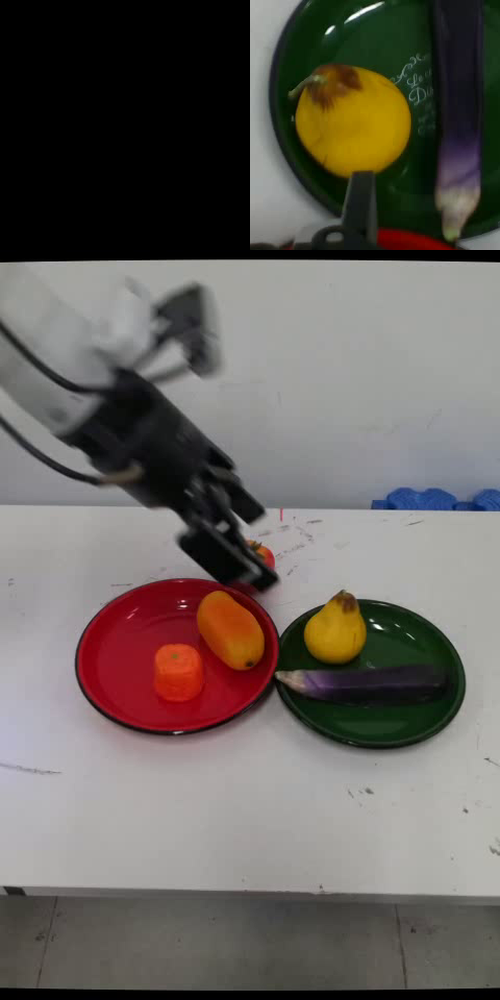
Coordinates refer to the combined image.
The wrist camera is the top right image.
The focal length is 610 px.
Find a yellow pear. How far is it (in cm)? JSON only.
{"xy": [353, 121], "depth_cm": 36.9}
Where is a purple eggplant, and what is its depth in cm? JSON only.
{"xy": [457, 104], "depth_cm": 40.9}
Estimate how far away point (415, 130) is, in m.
0.440
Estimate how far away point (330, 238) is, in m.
0.136
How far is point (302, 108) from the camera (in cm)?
39.5
